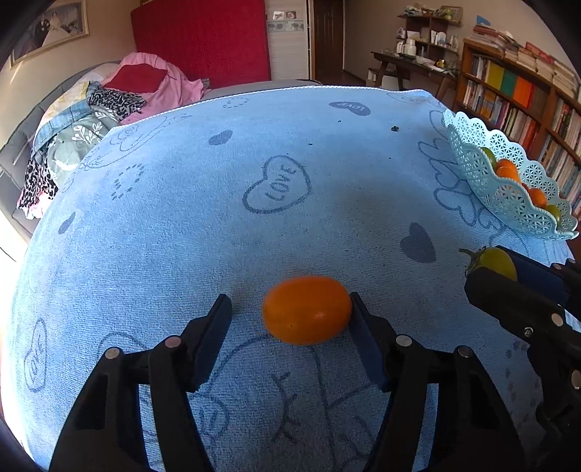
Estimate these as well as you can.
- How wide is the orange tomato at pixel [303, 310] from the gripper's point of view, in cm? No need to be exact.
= 4
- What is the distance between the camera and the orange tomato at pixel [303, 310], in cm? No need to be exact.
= 9
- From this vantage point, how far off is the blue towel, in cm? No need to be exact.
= 19
